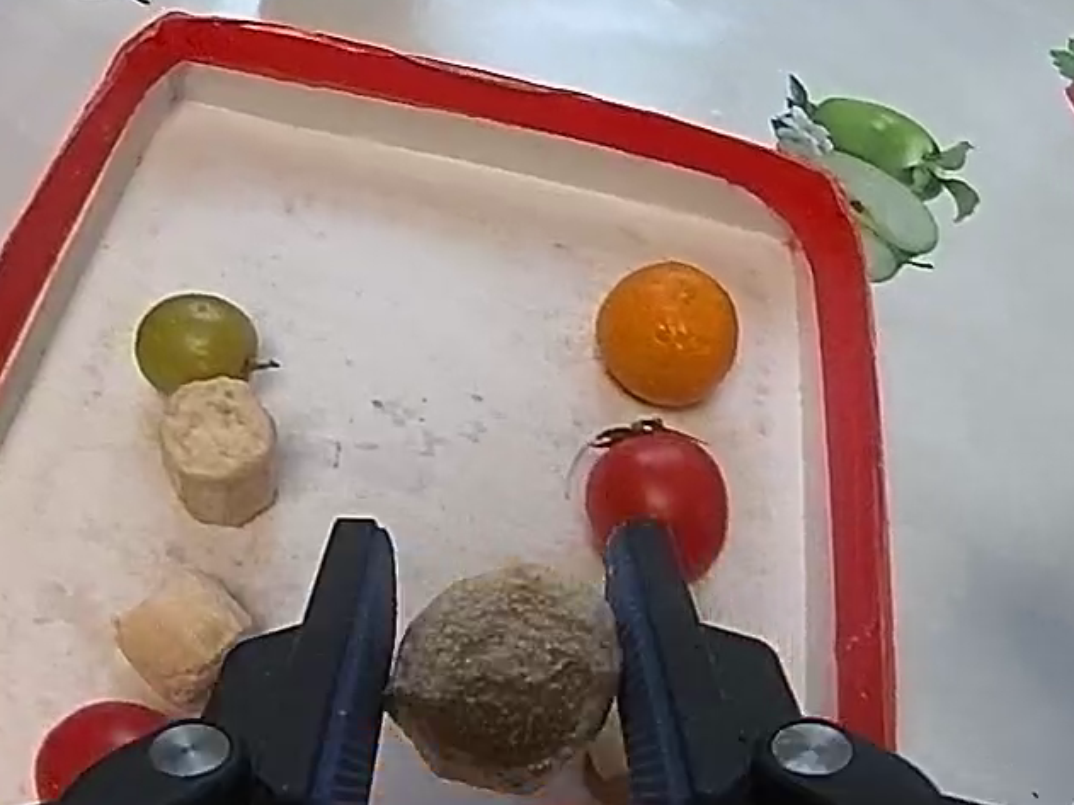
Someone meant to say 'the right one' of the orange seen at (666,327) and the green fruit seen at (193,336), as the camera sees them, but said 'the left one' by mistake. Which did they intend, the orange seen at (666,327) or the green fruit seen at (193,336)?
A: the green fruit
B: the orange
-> B
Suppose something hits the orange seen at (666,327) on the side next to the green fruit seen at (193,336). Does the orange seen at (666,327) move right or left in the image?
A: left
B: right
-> B
